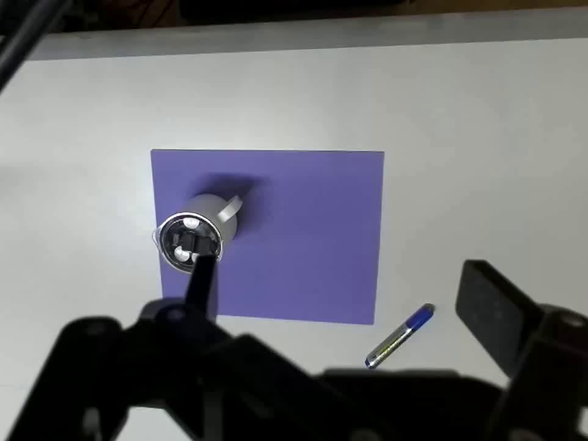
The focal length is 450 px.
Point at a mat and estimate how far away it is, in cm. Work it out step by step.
Position in the image: (316, 214)
Opposite edges: (264, 317), (267, 150)
Size in pixels = sqrt((267 - 264)^2 + (317 - 150)^2) = 167 px
True size: about 26.0 cm
Distance = focal length * true size / size in pixels = 450 * 26.0 / 167 = 70.1 cm
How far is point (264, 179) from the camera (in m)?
0.635
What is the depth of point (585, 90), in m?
0.543
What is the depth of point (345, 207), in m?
0.631
